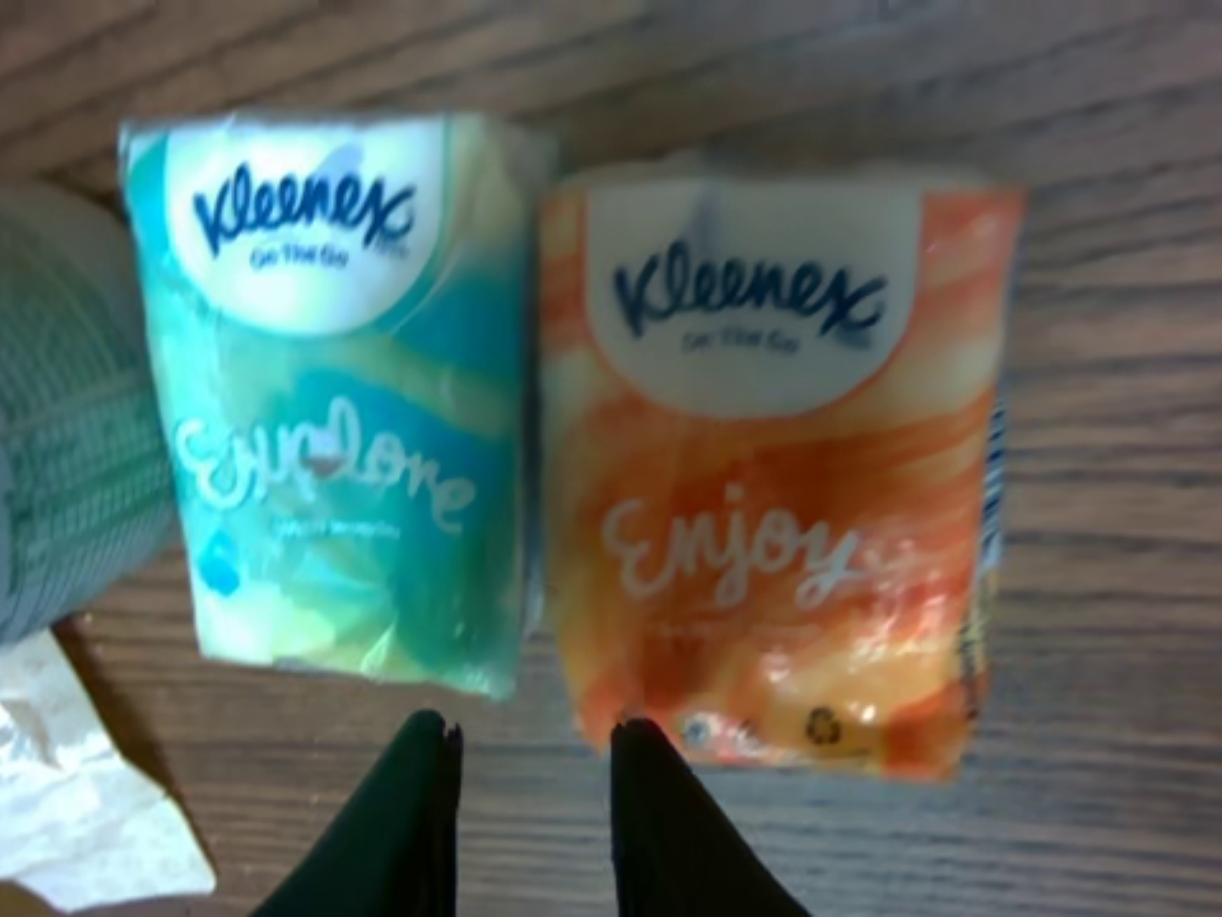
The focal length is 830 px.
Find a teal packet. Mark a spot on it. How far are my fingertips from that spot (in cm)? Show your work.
Where the fingertips would meet: at (553, 758), depth ≈ 9.5 cm
Teal packet: at (334, 230), depth ≈ 9.7 cm
Forward = object depth − fingertip depth = 9.7 − 9.5 = 0.2 cm
Right of the fingertips ≈ -2.6 cm
Down from the fingertips ≈ -6.1 cm
Total distance = √(forward² + right² + down²) = √(0.2² + (-2.6)² + (-6.1)²) = 6.6 cm
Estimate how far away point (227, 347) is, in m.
0.10
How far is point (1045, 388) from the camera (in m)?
0.11
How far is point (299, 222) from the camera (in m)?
0.10
